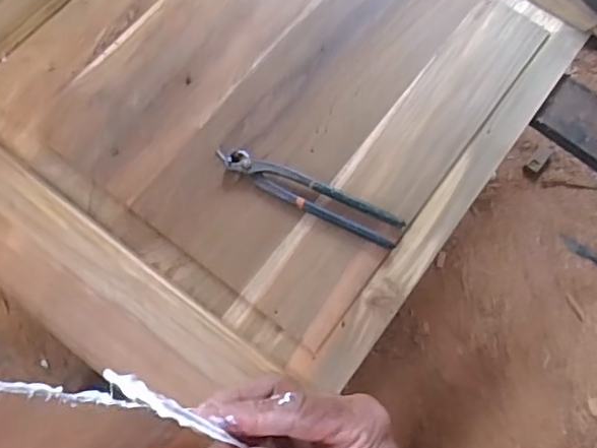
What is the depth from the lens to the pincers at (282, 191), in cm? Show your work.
Edges: (223, 164), (394, 242)
True size parallel to the image plane ≈ 22.0 cm
Size in pixels = √((394 - 223)² + (242 - 164)²) = 188 px
Focal length ≈ 590 px
Depth = focal length · true size / size in pixels = 590 · 22.0 / 188 = 69.0 cm
